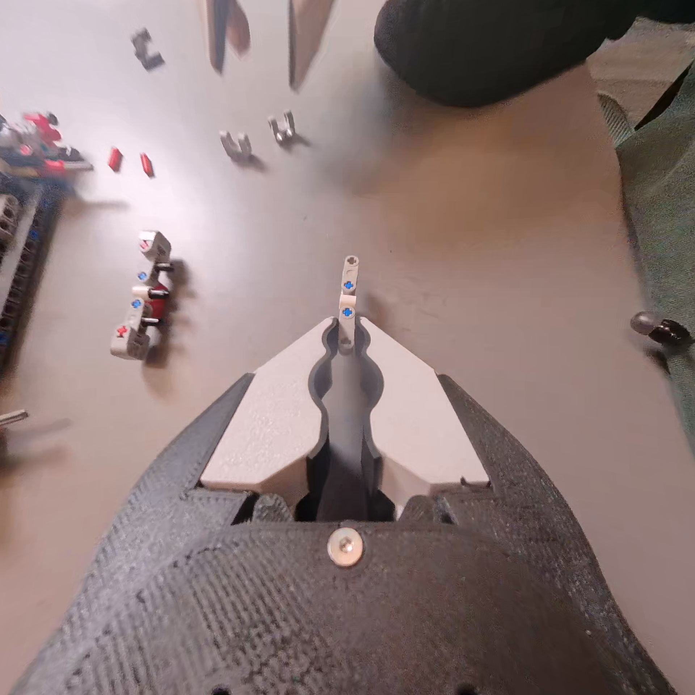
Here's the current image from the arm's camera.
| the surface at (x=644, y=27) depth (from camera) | 143.6 cm |
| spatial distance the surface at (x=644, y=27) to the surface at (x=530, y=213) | 236.0 cm |
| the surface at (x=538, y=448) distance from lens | 14.7 cm |
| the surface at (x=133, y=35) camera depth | 23.6 cm |
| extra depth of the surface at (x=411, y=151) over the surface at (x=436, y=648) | 16.5 cm |
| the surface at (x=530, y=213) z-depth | 19.1 cm |
